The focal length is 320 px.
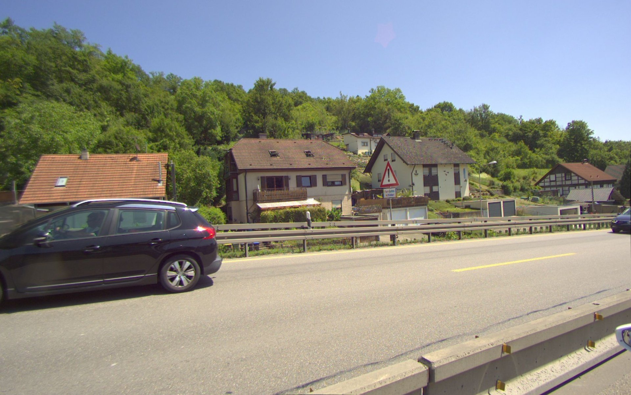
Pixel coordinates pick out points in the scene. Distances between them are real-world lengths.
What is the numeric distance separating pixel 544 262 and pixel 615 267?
145cm

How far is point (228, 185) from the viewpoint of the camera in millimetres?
34776

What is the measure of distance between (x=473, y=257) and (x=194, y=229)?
7.31m

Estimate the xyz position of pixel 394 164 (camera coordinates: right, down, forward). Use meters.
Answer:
(12.11, -5.42, 51.06)

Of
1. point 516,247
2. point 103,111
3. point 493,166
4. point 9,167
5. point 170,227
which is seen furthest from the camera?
point 493,166

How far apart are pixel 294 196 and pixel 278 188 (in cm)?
733

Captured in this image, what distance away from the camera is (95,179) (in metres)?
28.8

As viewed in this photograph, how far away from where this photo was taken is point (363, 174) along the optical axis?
2360 inches

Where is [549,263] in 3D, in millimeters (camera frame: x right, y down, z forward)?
(5741, 1518, 8014)

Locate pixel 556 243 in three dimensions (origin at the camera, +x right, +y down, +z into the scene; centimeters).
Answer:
(887, 154, 1201)

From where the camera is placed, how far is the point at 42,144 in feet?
117

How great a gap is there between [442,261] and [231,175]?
28.8 metres

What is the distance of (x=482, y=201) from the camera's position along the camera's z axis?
142 feet

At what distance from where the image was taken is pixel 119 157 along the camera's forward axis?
3135cm

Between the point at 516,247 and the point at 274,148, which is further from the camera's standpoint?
the point at 274,148

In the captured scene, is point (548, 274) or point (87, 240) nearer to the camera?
point (87, 240)

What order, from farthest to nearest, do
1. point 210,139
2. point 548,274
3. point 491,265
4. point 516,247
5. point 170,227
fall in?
point 210,139 → point 516,247 → point 491,265 → point 548,274 → point 170,227

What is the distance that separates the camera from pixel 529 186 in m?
67.6

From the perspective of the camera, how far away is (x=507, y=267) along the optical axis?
24.8 ft

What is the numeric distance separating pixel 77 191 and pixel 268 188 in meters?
16.2

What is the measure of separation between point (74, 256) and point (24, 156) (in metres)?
42.3

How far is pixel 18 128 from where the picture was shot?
113 feet

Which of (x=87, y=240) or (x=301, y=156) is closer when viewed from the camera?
(x=87, y=240)
